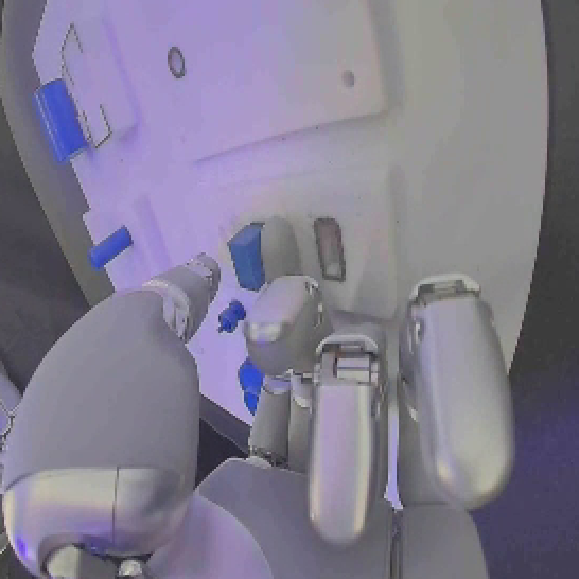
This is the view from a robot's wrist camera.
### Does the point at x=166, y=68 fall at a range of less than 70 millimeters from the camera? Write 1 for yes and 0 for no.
0

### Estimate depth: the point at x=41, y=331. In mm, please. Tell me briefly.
The camera is separated from the point at x=41, y=331 by 859 millimeters.

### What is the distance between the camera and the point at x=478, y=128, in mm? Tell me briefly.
Measured from the camera, the point at x=478, y=128 is 74 millimeters away.

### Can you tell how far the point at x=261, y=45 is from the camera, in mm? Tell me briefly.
Along the camera's viewing axis, the point at x=261, y=45 is 89 millimeters out.

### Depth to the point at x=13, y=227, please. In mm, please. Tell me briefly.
The z-distance from the camera to the point at x=13, y=227 is 684 millimeters.

